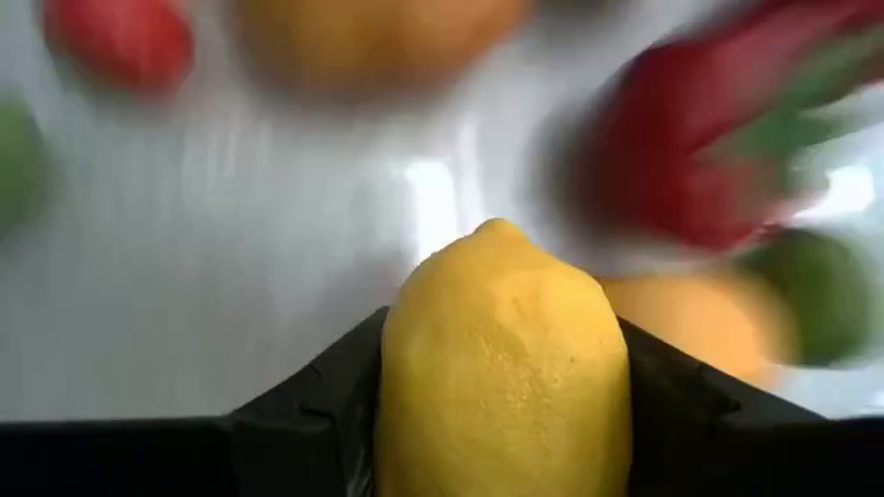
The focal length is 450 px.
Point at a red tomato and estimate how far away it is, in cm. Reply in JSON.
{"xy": [125, 36], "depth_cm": 11.3}
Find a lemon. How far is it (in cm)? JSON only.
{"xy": [504, 421], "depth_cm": 6.8}
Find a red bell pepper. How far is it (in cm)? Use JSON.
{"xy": [720, 89], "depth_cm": 14.0}
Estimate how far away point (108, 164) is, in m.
0.136
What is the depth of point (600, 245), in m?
0.184
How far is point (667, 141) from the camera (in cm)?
13.7
